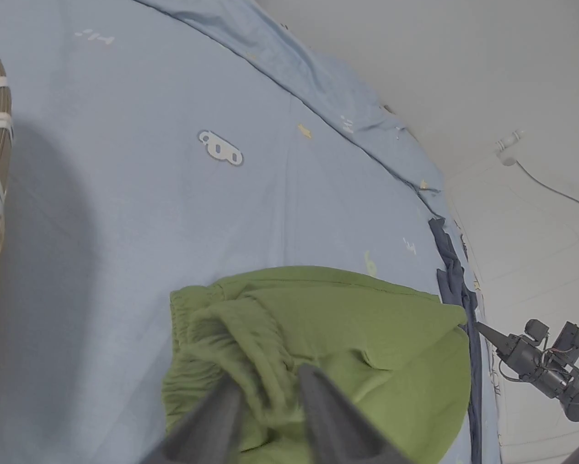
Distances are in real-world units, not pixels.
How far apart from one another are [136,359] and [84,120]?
18.5 centimetres

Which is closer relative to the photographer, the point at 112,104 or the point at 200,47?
the point at 112,104

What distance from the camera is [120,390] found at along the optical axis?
0.301 feet

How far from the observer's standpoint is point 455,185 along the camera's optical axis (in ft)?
3.740

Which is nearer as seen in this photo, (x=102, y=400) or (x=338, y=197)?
(x=102, y=400)

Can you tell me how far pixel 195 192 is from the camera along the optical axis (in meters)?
0.185

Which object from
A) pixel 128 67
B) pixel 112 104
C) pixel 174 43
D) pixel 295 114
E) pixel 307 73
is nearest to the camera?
pixel 112 104

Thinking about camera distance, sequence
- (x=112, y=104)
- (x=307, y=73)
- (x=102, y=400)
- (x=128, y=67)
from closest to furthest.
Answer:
(x=102, y=400) → (x=112, y=104) → (x=128, y=67) → (x=307, y=73)

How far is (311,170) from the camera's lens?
1.072 feet

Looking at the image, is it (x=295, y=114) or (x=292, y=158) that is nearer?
(x=292, y=158)

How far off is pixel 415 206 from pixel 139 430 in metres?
0.736

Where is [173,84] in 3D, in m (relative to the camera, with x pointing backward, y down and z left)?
(-0.228, -0.171, 0.128)

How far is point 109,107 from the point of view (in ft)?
0.530

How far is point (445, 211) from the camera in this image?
78.4 centimetres

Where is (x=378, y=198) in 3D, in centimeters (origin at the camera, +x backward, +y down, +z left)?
(-46.0, -6.8, -17.7)

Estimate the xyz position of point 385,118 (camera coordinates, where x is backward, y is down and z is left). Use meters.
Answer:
(-0.619, -0.320, -0.272)

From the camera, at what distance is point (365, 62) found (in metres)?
1.228

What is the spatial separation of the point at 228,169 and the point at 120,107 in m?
0.119

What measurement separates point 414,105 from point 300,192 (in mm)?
1599

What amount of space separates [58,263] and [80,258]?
13 millimetres

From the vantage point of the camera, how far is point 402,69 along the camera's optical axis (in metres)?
1.221

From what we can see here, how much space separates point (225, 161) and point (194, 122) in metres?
0.055

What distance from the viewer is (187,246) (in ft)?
0.522
